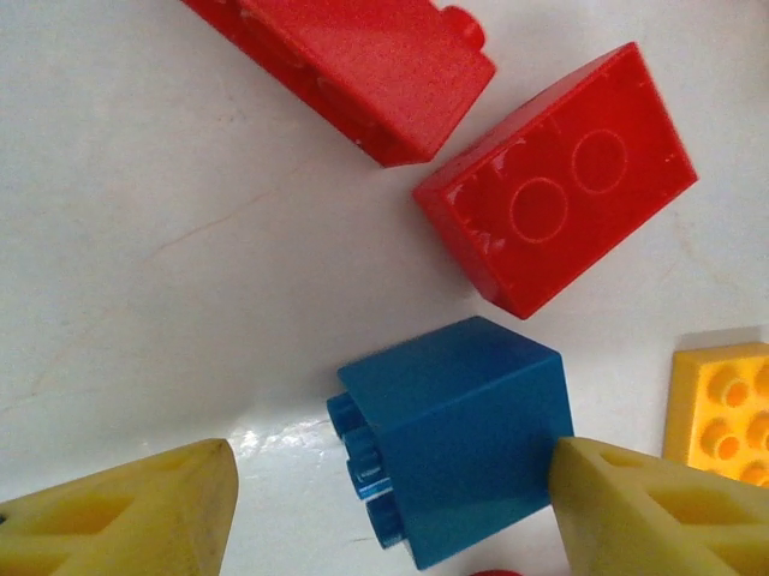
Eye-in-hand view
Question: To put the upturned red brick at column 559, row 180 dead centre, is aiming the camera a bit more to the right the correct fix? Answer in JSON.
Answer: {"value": "yes"}

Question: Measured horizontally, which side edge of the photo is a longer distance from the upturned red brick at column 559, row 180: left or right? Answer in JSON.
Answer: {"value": "left"}

